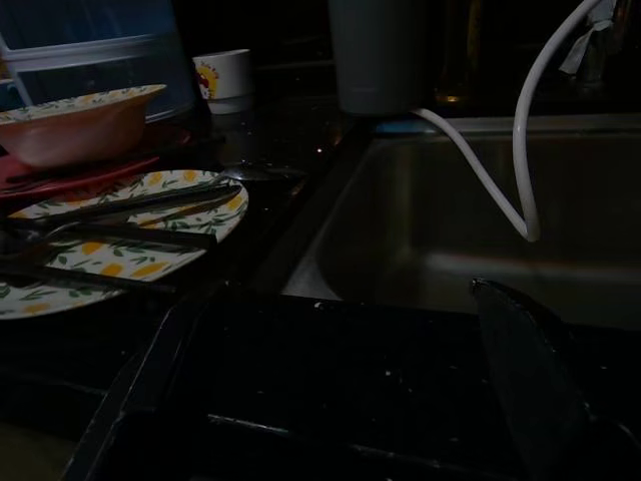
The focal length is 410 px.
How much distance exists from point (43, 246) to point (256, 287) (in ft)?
0.469

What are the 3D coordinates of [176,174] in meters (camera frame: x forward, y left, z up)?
(0.343, 0.121, 0.049)

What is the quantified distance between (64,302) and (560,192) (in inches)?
19.91

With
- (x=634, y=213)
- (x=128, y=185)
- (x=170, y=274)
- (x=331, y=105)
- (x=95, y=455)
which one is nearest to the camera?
(x=95, y=455)

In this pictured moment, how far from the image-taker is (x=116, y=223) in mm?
280

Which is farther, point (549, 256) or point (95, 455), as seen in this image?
point (549, 256)

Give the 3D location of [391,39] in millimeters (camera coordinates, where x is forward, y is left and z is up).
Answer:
(451, -80, 215)

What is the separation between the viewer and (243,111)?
59.4 centimetres

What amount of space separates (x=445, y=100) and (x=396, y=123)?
7.2cm

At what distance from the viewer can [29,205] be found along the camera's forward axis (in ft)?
1.083

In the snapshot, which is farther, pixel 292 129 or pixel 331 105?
pixel 331 105

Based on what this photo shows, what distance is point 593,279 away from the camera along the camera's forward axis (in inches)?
19.41

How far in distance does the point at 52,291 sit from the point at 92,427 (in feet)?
0.574

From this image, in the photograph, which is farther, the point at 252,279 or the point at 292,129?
the point at 292,129

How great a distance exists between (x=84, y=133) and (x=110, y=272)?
0.724ft

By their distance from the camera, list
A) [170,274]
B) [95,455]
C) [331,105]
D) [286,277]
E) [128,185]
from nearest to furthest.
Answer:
[95,455]
[170,274]
[286,277]
[128,185]
[331,105]

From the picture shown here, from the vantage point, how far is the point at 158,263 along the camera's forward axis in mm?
221

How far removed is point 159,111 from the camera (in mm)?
577

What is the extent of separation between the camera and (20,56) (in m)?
0.505

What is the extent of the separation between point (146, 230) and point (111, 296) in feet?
0.198

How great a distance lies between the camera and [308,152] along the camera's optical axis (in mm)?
391

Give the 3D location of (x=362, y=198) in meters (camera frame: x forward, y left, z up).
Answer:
(0.435, -0.046, 0.036)

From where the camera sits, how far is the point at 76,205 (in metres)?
0.323
